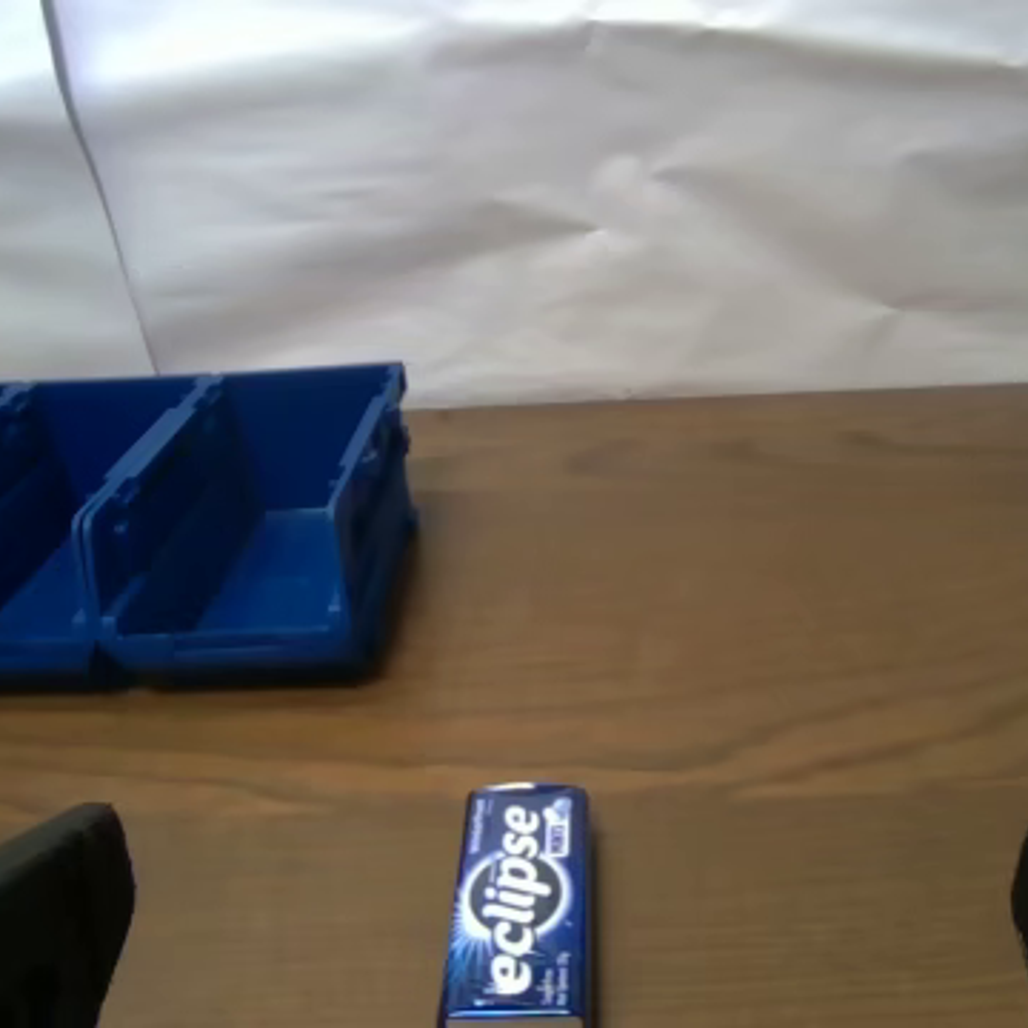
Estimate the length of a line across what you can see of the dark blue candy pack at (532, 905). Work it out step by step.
Actual span: about 3.8 cm
Edges: (455, 903), (592, 907)
Apparent span = sqrt((592 - 455)^2 + (907 - 903)^2) = 137 px
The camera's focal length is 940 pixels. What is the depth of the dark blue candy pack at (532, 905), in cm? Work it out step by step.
Distance from the camera = focal length * actual span / apparent span = 940 * 3.8 / 137 = 26.1 cm
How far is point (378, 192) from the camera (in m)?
0.535
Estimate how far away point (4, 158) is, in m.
0.531
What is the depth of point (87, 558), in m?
0.345
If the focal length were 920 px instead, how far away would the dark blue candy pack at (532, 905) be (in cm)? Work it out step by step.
Distance from the camera = focal length * actual span / apparent span = 920 * 3.8 / 137 = 25.5 cm
